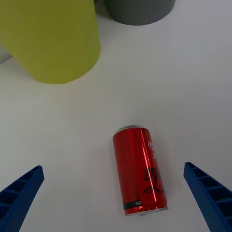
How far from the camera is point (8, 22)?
22.7cm

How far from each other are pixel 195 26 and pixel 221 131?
0.23m

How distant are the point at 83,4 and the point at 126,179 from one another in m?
0.24

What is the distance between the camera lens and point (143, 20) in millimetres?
387

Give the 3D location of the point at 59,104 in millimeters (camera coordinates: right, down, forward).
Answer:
(-102, -21, 342)

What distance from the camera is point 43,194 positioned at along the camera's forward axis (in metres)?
0.27

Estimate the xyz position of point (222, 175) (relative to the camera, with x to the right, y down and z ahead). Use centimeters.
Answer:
(14.1, 7.9, 25.1)

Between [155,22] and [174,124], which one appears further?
[155,22]

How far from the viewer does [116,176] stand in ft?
0.88

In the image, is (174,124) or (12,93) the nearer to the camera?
(174,124)

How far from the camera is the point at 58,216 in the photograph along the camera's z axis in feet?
0.84

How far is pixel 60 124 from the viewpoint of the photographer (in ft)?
1.06

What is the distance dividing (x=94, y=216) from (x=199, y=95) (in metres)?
0.24

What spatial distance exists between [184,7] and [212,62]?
0.513 ft

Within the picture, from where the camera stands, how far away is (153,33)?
0.39m

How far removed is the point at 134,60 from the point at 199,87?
0.420 ft

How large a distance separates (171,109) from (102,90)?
0.412 ft

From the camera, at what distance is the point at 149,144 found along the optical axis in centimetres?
24.6

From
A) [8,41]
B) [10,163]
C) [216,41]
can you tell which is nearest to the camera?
[8,41]

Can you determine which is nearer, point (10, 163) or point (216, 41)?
point (10, 163)

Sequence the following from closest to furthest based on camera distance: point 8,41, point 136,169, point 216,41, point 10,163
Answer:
1. point 136,169
2. point 8,41
3. point 10,163
4. point 216,41

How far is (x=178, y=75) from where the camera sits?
0.33 metres

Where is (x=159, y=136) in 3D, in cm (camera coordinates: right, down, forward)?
(6.6, 3.1, 28.8)
